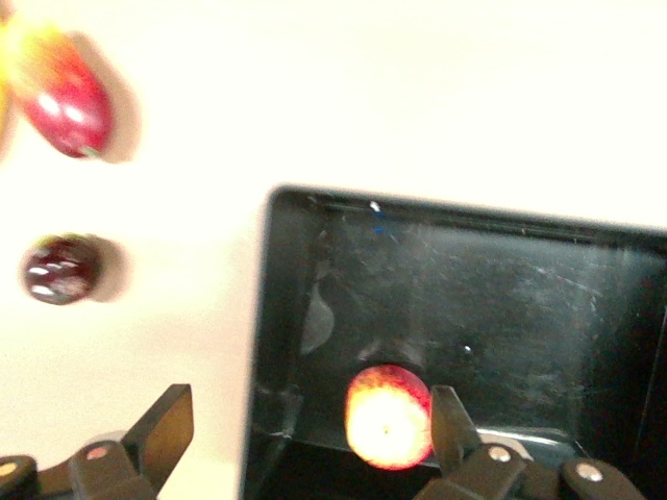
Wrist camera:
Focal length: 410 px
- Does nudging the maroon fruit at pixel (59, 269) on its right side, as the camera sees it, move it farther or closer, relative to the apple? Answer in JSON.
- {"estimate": "farther"}
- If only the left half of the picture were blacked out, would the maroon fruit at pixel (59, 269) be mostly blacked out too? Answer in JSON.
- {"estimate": "yes"}
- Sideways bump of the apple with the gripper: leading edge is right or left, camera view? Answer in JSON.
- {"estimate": "right"}
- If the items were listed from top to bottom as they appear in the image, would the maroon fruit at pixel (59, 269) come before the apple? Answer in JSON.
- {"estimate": "yes"}
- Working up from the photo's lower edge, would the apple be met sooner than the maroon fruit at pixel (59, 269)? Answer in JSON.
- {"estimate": "yes"}
